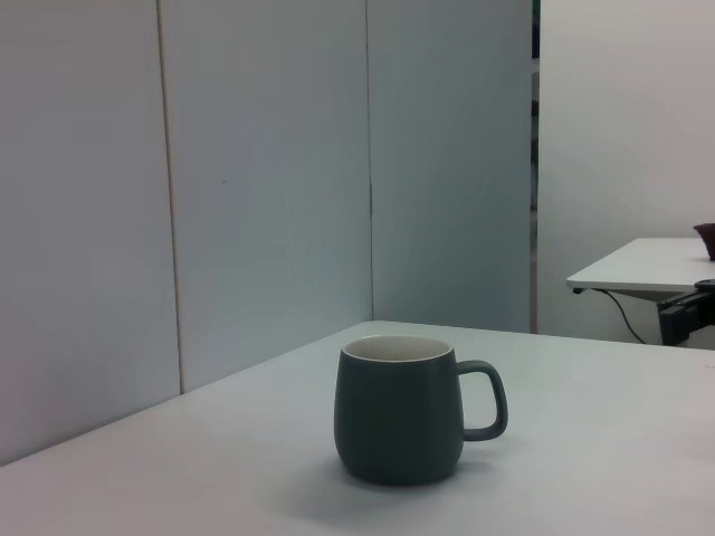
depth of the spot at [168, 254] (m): 0.640
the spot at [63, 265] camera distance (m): 0.549
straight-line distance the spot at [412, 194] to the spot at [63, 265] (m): 0.579
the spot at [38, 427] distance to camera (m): 0.541
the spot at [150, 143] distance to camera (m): 0.613
